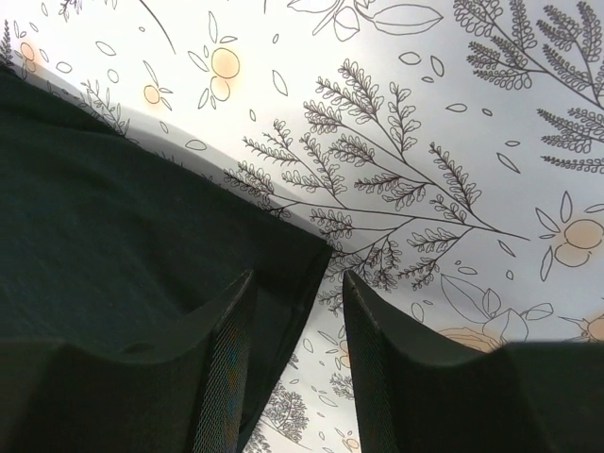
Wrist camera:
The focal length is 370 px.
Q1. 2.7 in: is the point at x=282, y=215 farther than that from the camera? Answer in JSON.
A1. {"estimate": true}

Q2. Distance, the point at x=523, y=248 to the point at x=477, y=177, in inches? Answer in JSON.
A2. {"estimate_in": 1.2}

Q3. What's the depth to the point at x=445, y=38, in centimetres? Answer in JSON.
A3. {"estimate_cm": 11.0}

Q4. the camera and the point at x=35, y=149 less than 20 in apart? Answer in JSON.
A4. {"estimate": true}

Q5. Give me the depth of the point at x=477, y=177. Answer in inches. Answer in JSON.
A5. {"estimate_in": 4.8}

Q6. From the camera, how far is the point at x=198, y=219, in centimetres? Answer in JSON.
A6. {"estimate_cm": 17.1}

